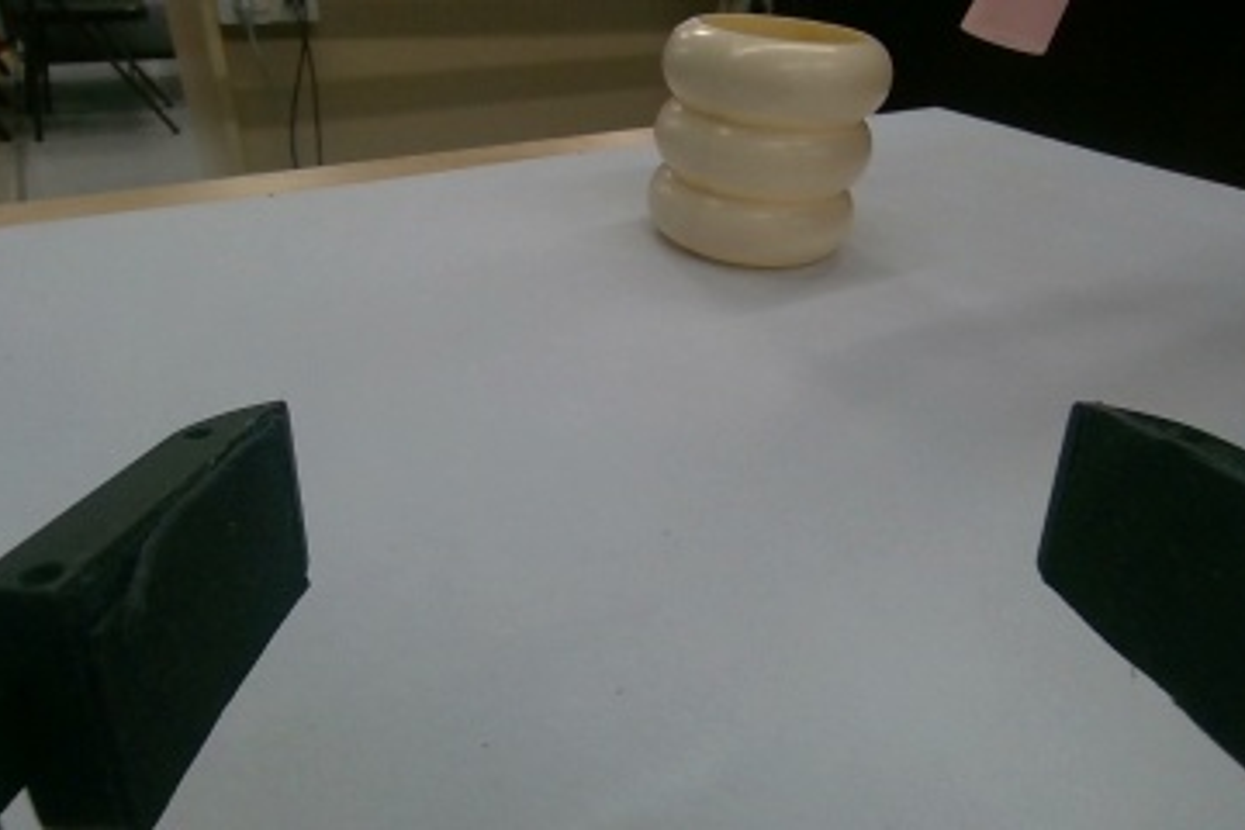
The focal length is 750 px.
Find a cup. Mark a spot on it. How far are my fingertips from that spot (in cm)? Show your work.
Where the fingertips would meet: pixel (658, 428), depth: about 11.2 cm
Cup: pixel (766, 143), depth: about 32.4 cm
Ahead = object depth - fingertip depth = 32.4 - 11.2 = 21.2 cm
Right of the fingertips: about 6.6 cm
Down from the fingertips: about -12.0 cm
Total distance = sqrt(ahead^2 + right^2 + down^2) = sqrt(21.2^2 + 6.6^2 + (-12.0)^2) = 25.2 cm
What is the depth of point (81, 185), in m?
2.23
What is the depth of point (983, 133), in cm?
61.0
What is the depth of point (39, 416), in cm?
23.0
